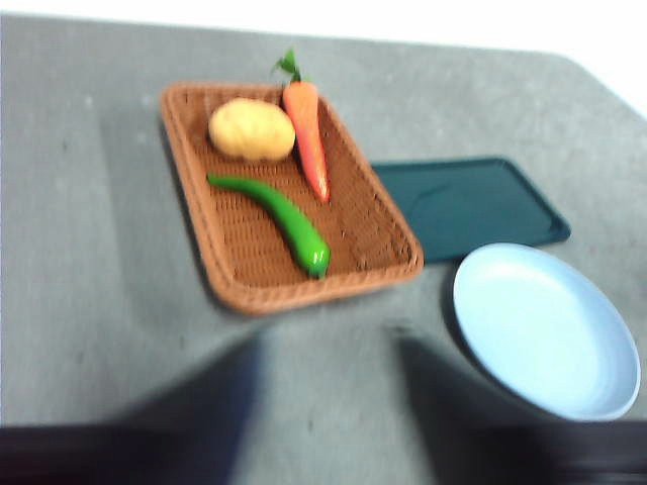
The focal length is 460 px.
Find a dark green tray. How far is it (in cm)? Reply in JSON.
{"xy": [475, 202], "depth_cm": 60.1}
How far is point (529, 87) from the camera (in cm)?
89.7
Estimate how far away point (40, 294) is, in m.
0.366
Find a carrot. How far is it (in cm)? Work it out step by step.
Location: (306, 136)
Edges: (290, 49), (323, 200)
Span in pixels = sqrt((323 - 290)^2 + (200 - 49)^2) = 155 px
Real span ≈ 18.1 cm
Depth = focal length * real span / span in pixels = 460 * 18.1 / 155 = 53.7 cm
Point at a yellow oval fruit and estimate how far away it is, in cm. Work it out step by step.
Location: (251, 129)
Edges: (208, 124), (294, 135)
Span in pixels = sqrt((294 - 208)^2 + (135 - 124)^2) = 87 px
Real span ≈ 9.1 cm
Depth = focal length * real span / span in pixels = 460 * 9.1 / 87 = 48.1 cm
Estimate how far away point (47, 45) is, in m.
0.579
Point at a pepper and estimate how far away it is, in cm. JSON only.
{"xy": [278, 217], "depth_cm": 44.6}
